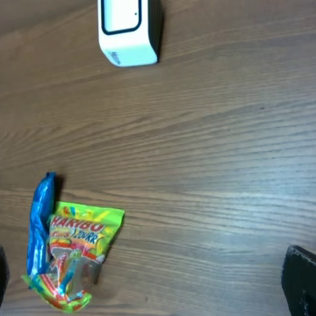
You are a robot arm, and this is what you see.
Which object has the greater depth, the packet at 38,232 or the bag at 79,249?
the packet

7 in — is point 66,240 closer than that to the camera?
no

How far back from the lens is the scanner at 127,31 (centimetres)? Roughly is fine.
43 cm

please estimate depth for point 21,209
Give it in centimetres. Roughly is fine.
53 cm

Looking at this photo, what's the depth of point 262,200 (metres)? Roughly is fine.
0.37 m

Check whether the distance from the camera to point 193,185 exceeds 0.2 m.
yes

